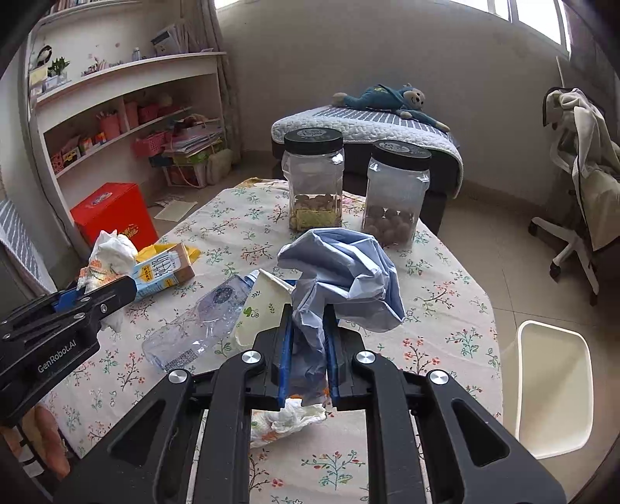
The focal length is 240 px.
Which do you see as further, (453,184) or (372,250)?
(453,184)

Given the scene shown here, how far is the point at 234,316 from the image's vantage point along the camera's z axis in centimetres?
25.2

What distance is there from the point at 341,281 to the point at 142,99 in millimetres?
1475

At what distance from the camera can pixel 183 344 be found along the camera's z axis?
206 millimetres

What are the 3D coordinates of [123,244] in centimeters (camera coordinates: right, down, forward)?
(-12.8, -0.6, 12.7)

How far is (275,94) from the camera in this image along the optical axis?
3.542 ft

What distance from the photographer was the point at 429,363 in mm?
232

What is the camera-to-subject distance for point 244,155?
53.74 inches

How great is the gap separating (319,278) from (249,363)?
4.8 cm

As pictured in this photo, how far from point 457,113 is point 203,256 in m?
1.201

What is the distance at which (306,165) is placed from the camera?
13.22 inches

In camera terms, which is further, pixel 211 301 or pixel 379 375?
pixel 211 301

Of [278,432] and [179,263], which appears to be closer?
[278,432]

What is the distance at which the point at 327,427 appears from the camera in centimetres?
19.0

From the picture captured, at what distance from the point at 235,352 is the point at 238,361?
0.208 meters

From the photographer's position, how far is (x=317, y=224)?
1.333ft

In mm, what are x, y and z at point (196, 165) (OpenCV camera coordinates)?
(-602, -463, 1102)
